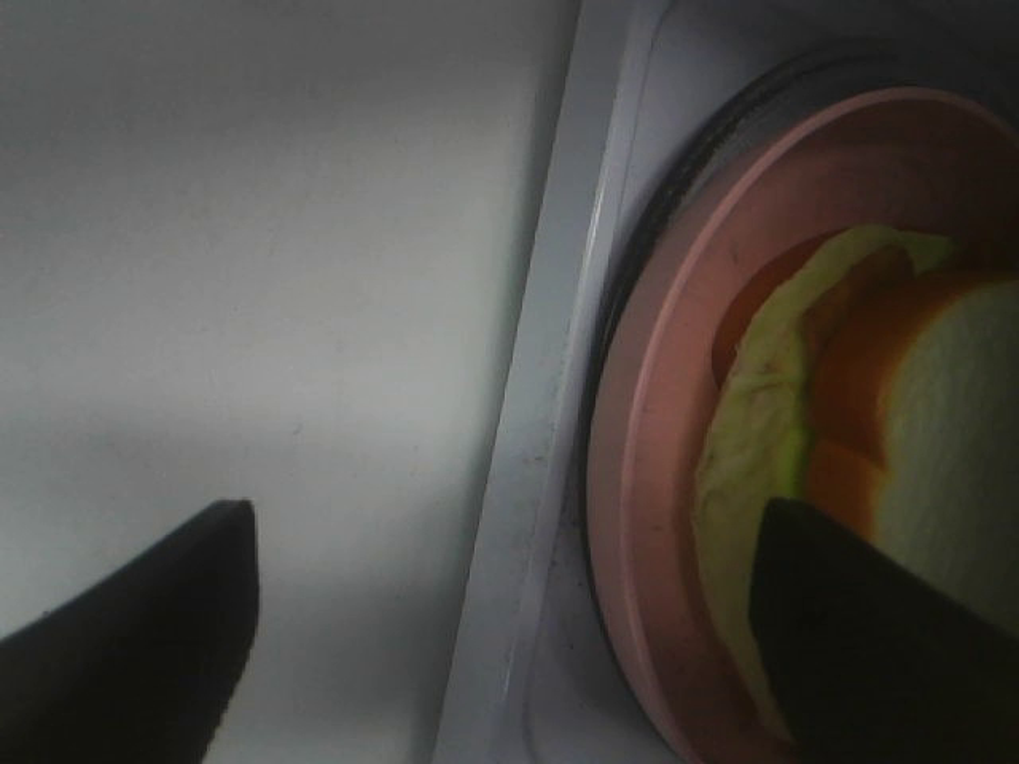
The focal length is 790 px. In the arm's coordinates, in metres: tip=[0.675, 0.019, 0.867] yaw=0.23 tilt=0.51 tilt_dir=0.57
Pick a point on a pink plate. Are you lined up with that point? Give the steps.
Pink plate: pixel (655, 444)
Where the gripper would land: (295, 383)
Offset right in the image ≈ 0.085 m
Offset up in the image ≈ -0.015 m
Image right, in the arm's axes = (cos(yaw), sin(yaw)) = (cos(0.23), sin(0.23)) = (0.974, 0.228)
Image up, in the arm's axes = (-sin(yaw), cos(yaw)) = (-0.228, 0.974)
Move = offset right * image right + offset up * image up = 0.085 * (0.974, 0.228) + (-0.015) * (-0.228, 0.974) = (0.086, 0.005) m
Target = tip + move = (0.675, 0.019) + (0.086, 0.005) = (0.761, 0.024) m
Distance to move = sqrt(0.086^2 + 0.005^2) = 0.086 m
Lined up (within 0.02 m)? 0.086 >= 0.02, so no
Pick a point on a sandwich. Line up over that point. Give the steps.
Sandwich: pixel (894, 414)
Where the gripper would land: (295, 383)
Offset right in the image ≈ 0.129 m
Offset up in the image ≈ -0.001 m
Image right, in the arm's axes = (cos(yaw), sin(yaw)) = (cos(0.23), sin(0.23)) = (0.974, 0.228)
Image up, in the arm's axes = (-sin(yaw), cos(yaw)) = (-0.228, 0.974)
Move = offset right * image right + offset up * image up = 0.129 * (0.974, 0.228) + (-0.001) * (-0.228, 0.974) = (0.126, 0.028) m
Target = tip + move = (0.675, 0.019) + (0.126, 0.028) = (0.801, 0.047) m
Distance to move = sqrt(0.126^2 + 0.028^2) = 0.129 m
Lined up before moving (within 0.02 m)? 0.129 >= 0.02, so no
